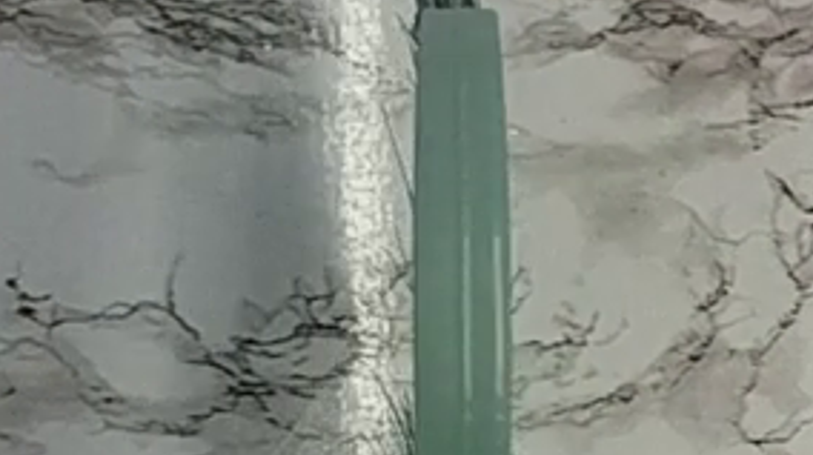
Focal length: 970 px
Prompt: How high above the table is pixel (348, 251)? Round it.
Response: 0 centimetres

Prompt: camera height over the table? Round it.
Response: 31 centimetres

